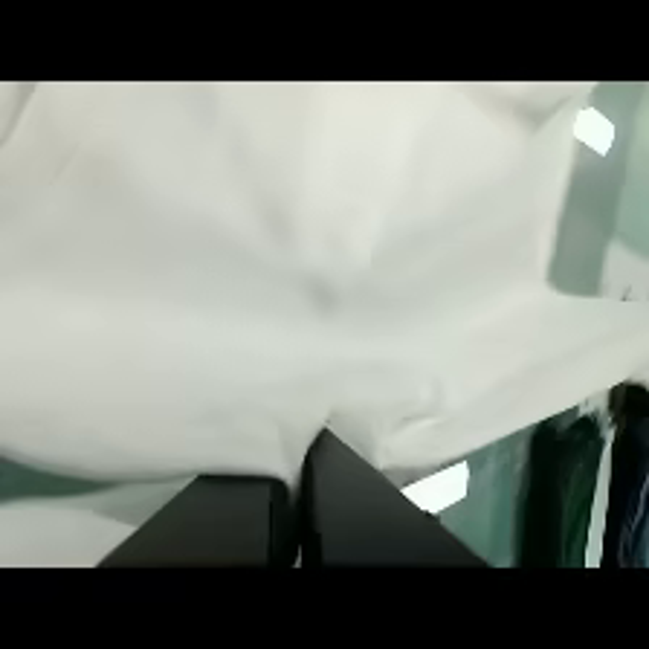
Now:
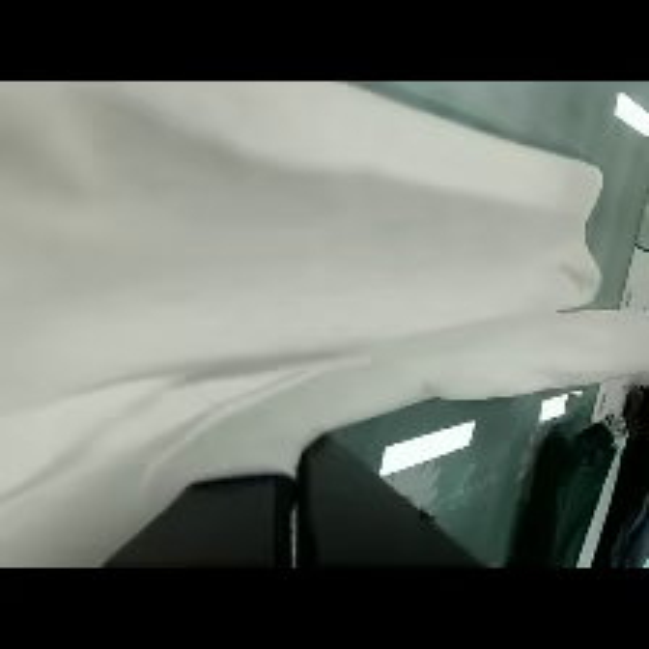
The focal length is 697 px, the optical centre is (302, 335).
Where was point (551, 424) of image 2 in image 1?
[545, 422]
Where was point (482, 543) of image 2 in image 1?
[496, 539]
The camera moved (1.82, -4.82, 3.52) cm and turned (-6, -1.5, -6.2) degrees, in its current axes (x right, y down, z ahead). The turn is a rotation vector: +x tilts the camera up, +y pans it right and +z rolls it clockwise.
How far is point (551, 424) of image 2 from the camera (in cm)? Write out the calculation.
Match in image 1: (545, 422)
Lens distortion: small
Corrected for the turn = (545, 422) rotated by (6, 1.5, 6.2) degrees = (556, 376)
Shift in y = 376 - 424 = -48 px
Pixels from centre = 376 - 335 = 41 px
Depth = (focal length * move down - pixels from centre * move ahead) / shift = (697 * (-4.82) - 41 * 3.52) / (-48) = (-3359.54 - 144.32) / (-48) = -3503.86 / (-48) = 73.0 cm
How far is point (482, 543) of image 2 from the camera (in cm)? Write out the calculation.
Match in image 1: (496, 539)
Lens distortion: small
Corrected for the turn = (496, 539) rotated by (6, 1.5, 6.2) degrees = (492, 483)
Shift in y = 483 - 543 = -60 px
Pixels from centre = 483 - 335 = 148 px
Depth = (focal length * move down - pixels from centre * move ahead) / shift = (697 * (-4.82) - 148 * 3.52) / (-60) = (-3359.54 - 520.96) / (-60) = -3880.5 / (-60) = 64.7 cm
